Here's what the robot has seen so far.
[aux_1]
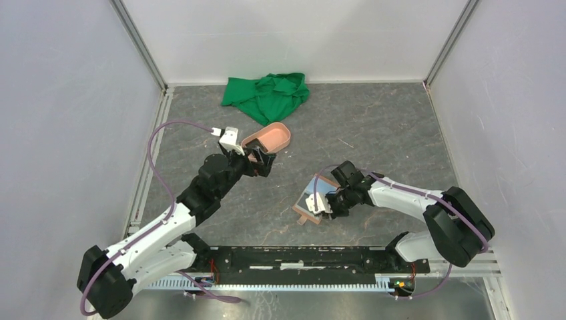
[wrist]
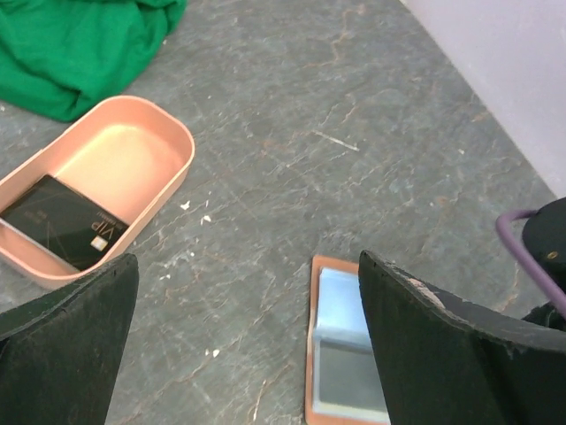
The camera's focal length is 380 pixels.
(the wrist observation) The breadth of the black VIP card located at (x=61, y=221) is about 55 millimetres.
